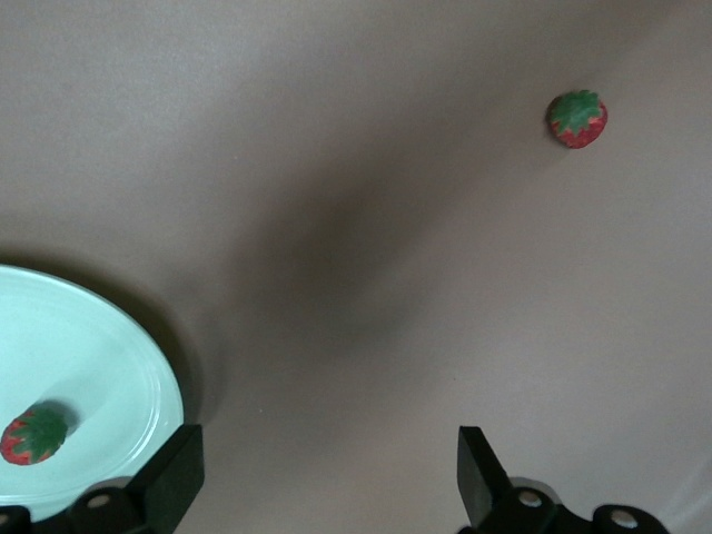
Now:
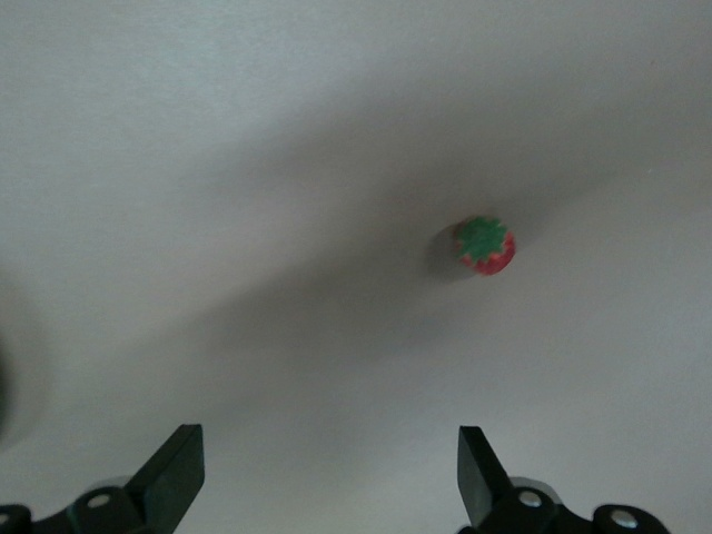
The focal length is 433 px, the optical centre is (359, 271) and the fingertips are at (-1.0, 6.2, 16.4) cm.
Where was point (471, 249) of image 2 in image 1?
[570, 122]
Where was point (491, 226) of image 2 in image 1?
[582, 96]
